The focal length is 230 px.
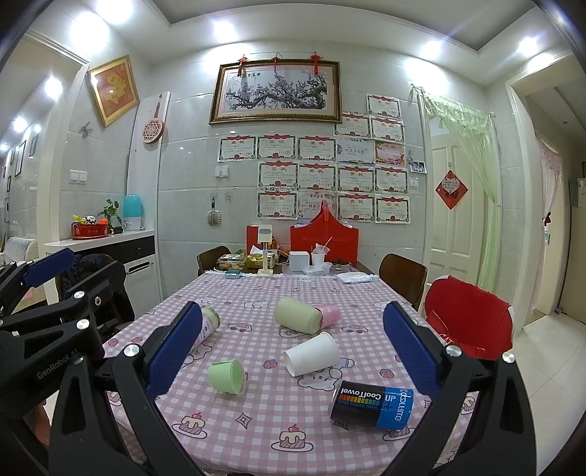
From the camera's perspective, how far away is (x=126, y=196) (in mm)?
1375

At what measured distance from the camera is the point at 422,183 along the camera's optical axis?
4.827ft

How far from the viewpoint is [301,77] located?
4.578 feet

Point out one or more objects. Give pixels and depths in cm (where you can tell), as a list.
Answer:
- white paper cup (311, 353): 36.4 cm
- large pale green cup (297, 315): 52.0 cm
- small green cup (227, 376): 29.1 cm
- pink checked tablecloth (256, 414): 26.6 cm
- red basket (323, 238)
- pink cup (329, 314): 54.7 cm

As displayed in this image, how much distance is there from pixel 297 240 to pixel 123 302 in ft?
3.571

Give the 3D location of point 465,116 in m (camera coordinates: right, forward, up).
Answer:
(1.553, 1.343, 1.098)

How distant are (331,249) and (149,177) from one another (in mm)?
1490

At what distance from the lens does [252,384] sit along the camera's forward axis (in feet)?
1.111

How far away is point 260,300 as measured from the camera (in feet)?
2.429

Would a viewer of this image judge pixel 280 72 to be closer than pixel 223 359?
No

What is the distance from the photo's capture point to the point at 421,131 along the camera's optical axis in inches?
55.92

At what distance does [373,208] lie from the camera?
1507mm

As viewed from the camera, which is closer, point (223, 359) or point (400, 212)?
point (223, 359)

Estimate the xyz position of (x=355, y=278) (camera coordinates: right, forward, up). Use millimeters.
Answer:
(282, 956, -174)

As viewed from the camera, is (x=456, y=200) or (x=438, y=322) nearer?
(x=438, y=322)

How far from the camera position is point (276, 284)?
0.920 m

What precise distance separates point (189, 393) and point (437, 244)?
102.52 inches

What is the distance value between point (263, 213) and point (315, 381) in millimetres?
1280
